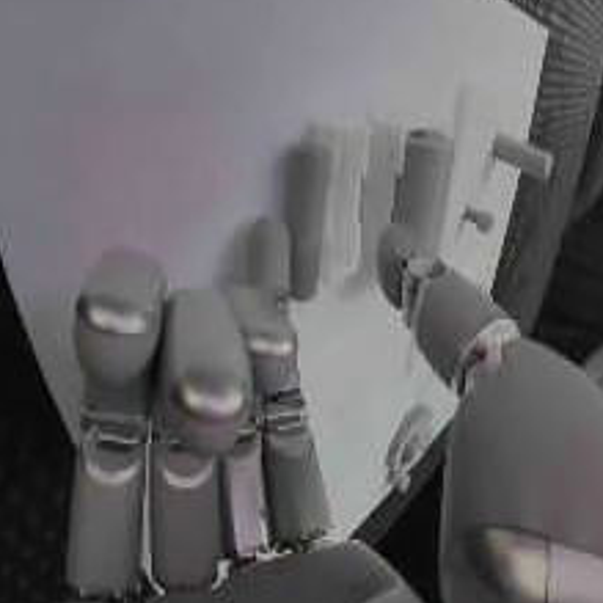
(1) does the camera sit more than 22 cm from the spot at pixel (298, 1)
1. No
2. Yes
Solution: 1
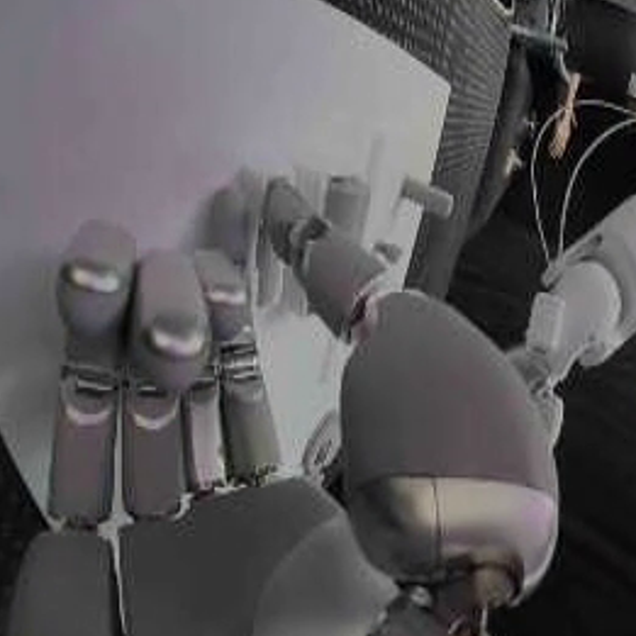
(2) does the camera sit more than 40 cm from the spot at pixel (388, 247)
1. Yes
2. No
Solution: 2
